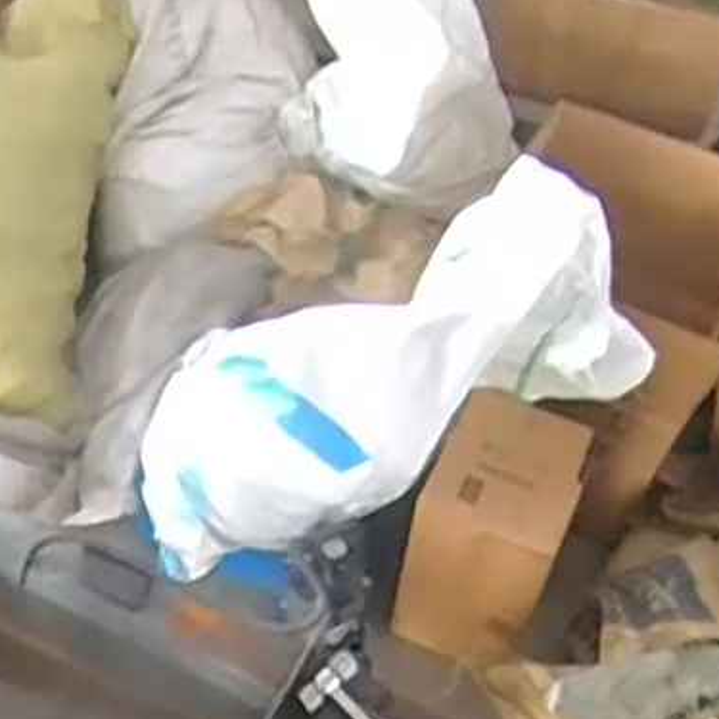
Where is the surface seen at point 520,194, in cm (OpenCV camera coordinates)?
(18.3, -18.9, 132.1)

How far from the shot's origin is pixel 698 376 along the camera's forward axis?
1.521m

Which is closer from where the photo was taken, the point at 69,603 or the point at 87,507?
the point at 69,603

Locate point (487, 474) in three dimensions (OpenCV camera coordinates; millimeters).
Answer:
(159, 144, 1429)

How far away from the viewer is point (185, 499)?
56.68 inches

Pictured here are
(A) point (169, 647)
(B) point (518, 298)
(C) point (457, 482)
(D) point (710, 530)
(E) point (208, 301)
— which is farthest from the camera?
(E) point (208, 301)

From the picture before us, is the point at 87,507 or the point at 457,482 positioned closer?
the point at 457,482

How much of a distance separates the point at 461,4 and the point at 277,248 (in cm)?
47.0

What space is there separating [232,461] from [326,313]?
0.743 ft

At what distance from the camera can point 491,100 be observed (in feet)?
5.780

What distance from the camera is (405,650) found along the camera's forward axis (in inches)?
58.94

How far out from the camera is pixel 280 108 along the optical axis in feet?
6.107

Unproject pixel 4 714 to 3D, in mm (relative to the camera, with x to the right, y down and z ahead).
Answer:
(-255, 255, 793)

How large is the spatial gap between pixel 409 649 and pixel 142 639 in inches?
33.01

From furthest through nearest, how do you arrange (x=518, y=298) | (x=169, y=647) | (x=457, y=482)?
(x=457, y=482) → (x=518, y=298) → (x=169, y=647)

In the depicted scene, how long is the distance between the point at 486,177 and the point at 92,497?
2.511 feet

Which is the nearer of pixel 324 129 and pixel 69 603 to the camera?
pixel 69 603

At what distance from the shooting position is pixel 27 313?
1.636 metres

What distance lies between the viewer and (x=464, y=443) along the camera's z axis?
1.421 m

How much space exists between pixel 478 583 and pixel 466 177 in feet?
2.087

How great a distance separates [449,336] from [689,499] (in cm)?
54.2

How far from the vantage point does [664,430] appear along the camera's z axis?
1.564 m

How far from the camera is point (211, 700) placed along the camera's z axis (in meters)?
0.720
